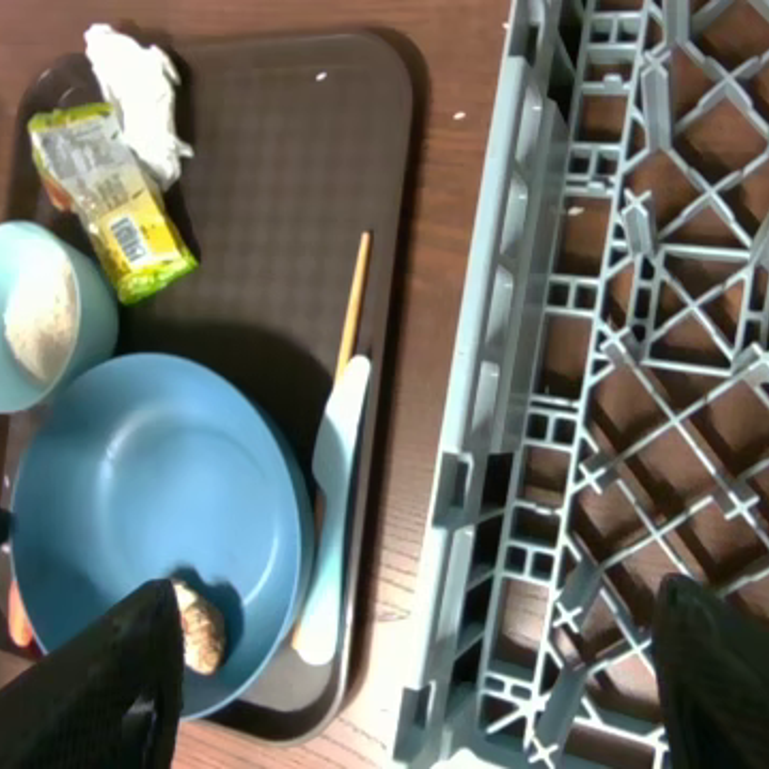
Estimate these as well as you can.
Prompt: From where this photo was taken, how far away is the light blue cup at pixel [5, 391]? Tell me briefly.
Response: Maybe 448 mm.

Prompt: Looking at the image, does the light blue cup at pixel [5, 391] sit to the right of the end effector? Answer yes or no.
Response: No

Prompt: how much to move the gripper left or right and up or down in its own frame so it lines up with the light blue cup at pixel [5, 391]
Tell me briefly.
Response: Go 274 mm to the left and 121 mm down.

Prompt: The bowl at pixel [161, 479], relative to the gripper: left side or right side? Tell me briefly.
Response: Pretty sure it's left.

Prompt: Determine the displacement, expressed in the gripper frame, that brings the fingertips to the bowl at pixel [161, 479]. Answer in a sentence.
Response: The gripper should go 166 mm to the left, 165 mm down and 295 mm forward.

